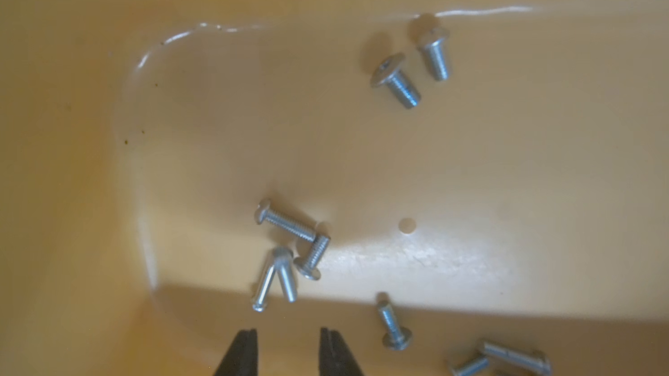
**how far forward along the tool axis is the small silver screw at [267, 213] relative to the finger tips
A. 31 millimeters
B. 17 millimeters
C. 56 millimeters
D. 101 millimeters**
A

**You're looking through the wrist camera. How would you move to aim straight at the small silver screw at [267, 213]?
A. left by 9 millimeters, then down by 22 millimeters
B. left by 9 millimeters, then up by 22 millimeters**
B

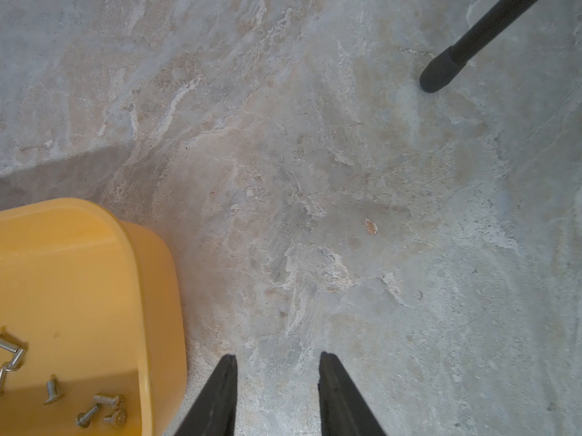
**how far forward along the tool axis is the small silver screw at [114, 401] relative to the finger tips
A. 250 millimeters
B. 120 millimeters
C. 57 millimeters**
C

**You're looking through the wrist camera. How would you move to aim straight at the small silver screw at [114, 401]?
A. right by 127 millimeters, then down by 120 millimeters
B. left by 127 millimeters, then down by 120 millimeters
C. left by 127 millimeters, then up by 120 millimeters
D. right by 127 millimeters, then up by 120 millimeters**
B

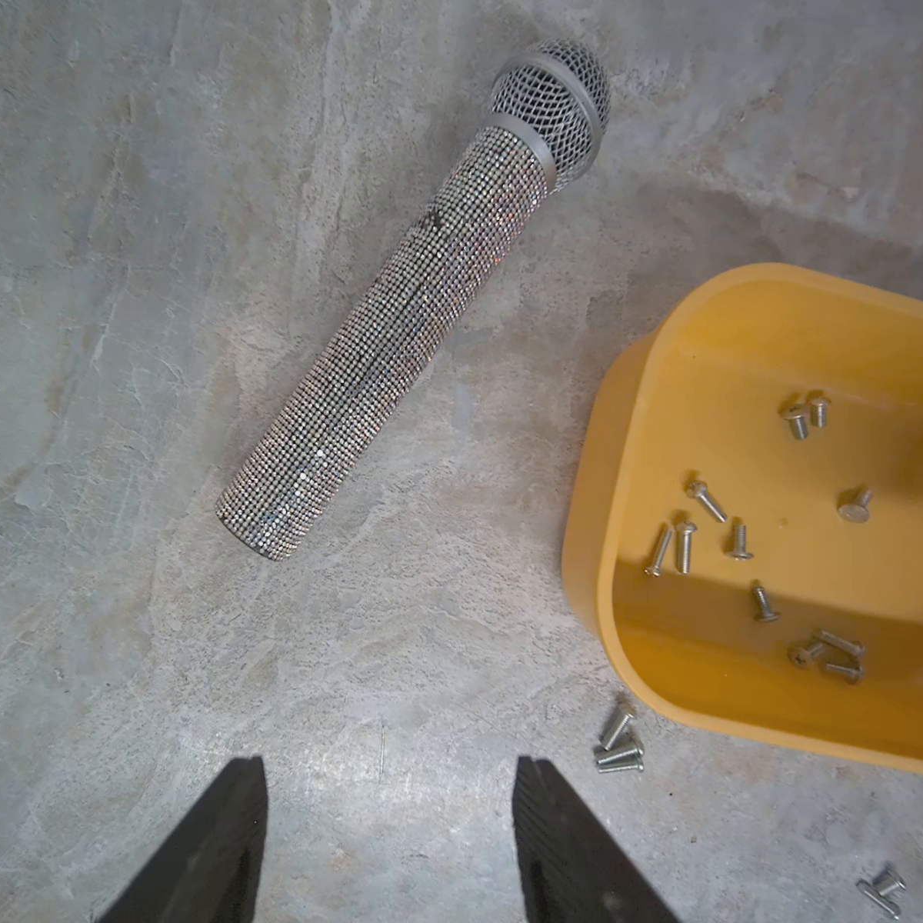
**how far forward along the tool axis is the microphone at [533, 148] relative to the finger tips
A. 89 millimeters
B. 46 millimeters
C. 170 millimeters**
C

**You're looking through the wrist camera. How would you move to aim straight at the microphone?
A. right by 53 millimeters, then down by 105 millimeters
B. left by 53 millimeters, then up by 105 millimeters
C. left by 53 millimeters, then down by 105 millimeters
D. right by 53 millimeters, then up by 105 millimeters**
D

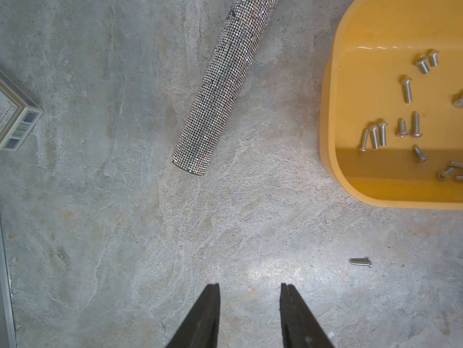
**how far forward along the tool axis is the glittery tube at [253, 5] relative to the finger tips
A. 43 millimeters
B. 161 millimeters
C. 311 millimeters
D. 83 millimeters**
B

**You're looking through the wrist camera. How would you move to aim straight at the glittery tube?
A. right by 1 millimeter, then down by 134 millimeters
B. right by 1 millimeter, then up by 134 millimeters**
B

